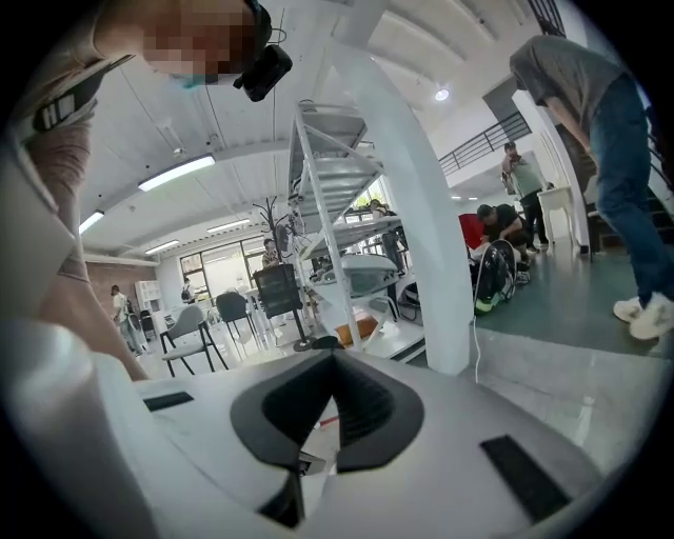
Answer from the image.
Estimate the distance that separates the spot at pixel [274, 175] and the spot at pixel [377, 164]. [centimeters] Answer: 253.4 cm
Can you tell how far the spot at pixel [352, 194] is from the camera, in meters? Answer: 1.367 m
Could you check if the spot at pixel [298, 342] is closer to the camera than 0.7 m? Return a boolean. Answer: false
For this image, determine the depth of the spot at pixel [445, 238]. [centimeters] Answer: 66.9 cm
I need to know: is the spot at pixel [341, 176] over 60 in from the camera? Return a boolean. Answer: false
